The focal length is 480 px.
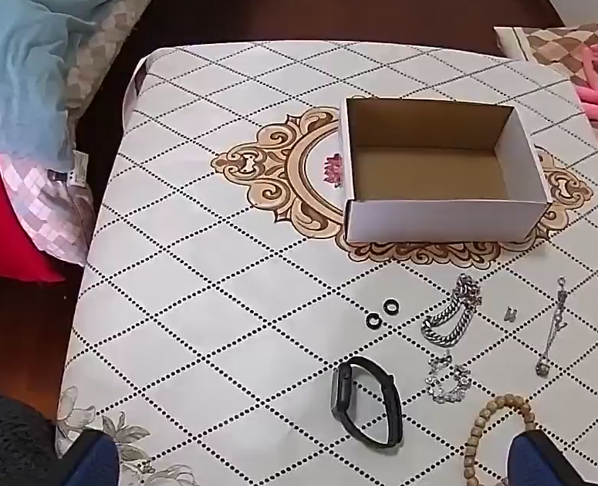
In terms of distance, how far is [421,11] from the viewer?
1.368m

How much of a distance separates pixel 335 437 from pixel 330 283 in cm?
13.4

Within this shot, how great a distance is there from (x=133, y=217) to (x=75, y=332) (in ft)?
0.422

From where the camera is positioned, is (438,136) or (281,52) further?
(281,52)

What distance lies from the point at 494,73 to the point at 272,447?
51.8 cm

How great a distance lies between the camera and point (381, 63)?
1.844 feet

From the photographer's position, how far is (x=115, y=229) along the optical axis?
0.451 m

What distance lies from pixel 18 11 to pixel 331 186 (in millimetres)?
435

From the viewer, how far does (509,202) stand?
0.371 meters

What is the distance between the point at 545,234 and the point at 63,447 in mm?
498

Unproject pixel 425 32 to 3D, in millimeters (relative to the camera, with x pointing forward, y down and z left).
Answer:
(1307, -650, -376)

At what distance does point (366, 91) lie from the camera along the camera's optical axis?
21.10 inches

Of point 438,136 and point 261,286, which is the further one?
point 438,136

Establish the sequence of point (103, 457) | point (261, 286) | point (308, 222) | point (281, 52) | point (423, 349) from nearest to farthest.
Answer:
point (103, 457), point (423, 349), point (261, 286), point (308, 222), point (281, 52)

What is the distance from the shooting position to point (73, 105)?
1.959ft

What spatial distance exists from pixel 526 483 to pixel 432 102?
400mm

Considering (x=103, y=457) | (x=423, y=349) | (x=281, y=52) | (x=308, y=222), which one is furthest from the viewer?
(x=281, y=52)

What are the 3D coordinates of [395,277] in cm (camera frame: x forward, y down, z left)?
(41.8, 3.0, -8.6)

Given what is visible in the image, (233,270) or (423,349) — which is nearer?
(423,349)

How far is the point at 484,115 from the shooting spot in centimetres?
44.3

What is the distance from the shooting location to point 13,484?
0.893ft

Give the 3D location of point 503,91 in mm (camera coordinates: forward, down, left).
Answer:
(540, -197, -255)

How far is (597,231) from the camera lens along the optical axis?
0.438 meters
